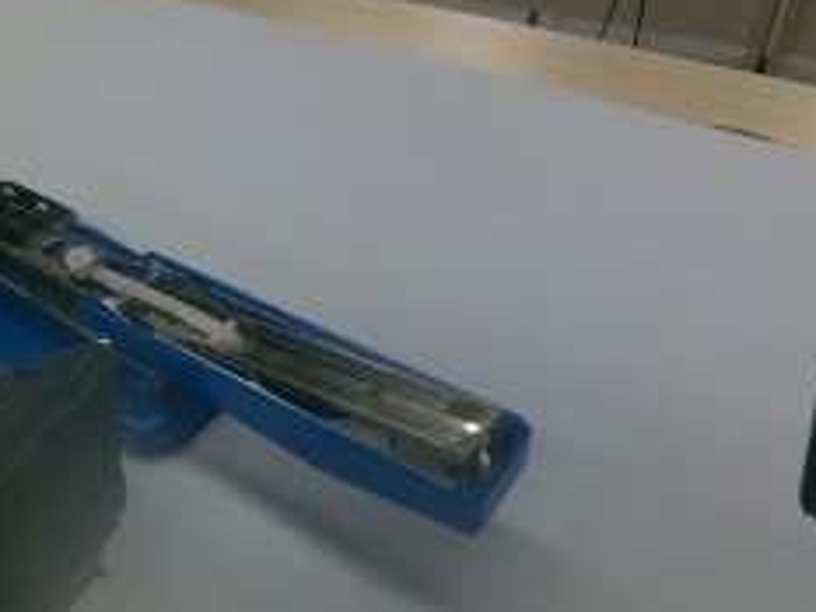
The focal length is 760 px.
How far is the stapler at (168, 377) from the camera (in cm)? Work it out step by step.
True span: about 4.7 cm
Opposite edges: (134, 452), (214, 281)
Apparent span = sqrt((214 - 134)^2 + (452 - 281)^2) = 189 px
Depth = focal length * true span / apparent span = 760 * 4.7 / 189 = 18.9 cm
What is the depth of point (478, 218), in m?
0.260
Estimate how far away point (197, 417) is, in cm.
19.4
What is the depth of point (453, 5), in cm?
146.8
